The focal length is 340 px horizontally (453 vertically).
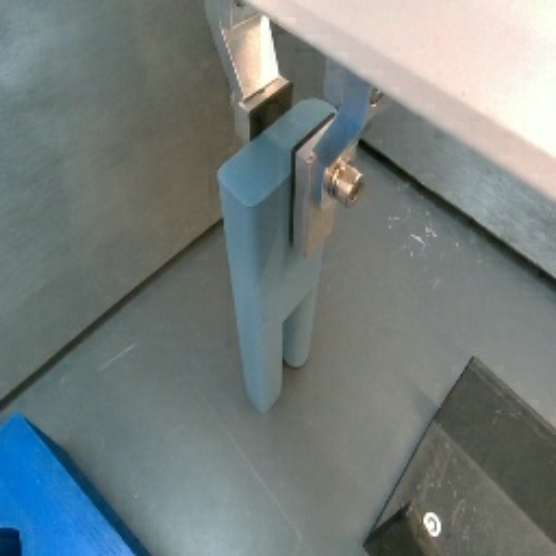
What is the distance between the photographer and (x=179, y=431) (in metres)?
0.226

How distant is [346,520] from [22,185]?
26.6 centimetres

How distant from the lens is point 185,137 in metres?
0.285

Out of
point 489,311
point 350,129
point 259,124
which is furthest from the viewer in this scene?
point 489,311

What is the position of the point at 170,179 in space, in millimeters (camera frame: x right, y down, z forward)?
(-83, -61, 280)

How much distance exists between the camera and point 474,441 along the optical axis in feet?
0.694

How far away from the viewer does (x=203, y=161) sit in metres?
0.294

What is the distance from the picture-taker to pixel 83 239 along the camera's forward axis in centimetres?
24.8

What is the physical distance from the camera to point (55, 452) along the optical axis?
182mm

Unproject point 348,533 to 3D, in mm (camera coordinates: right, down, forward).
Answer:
(46, 114, 199)

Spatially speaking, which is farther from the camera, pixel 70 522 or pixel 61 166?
pixel 61 166

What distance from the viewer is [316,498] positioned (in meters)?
0.208

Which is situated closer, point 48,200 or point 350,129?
point 350,129

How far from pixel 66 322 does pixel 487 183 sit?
35.7 centimetres

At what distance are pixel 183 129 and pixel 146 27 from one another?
0.063 m

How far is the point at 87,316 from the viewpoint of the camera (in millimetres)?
252

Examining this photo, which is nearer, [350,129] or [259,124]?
[350,129]

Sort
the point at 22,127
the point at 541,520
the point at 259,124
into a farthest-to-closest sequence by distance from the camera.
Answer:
the point at 22,127, the point at 541,520, the point at 259,124

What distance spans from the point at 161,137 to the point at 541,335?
1.061ft

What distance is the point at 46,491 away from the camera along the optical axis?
162mm

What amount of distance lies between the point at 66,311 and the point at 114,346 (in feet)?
0.125

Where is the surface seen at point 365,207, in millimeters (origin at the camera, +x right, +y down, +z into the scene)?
(90, -51, 324)

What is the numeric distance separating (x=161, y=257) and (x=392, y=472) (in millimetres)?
208
